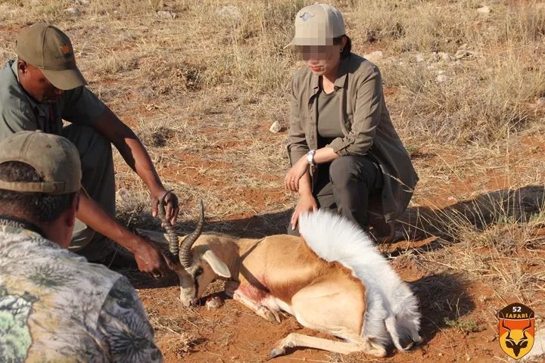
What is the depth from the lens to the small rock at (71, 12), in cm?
1222.3
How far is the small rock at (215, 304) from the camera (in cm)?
469.5
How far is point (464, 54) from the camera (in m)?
8.859
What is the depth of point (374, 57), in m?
9.305
